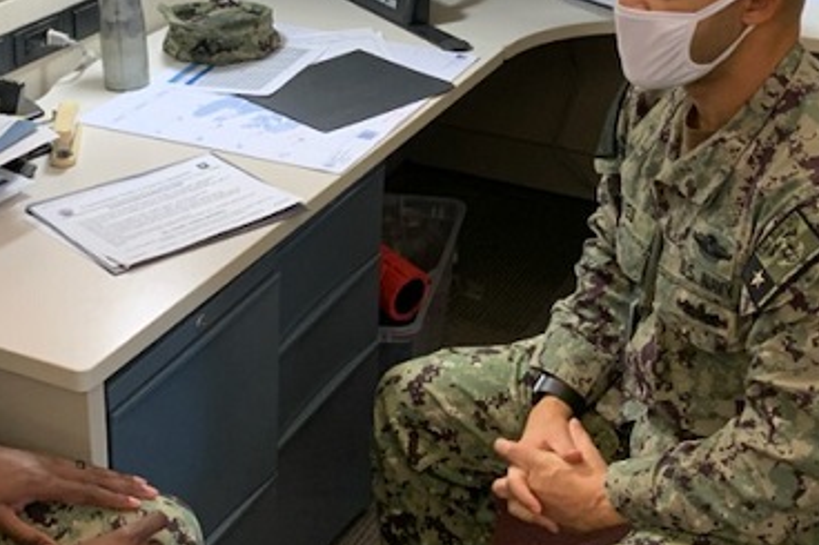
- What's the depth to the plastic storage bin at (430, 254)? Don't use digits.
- Eleven feet.
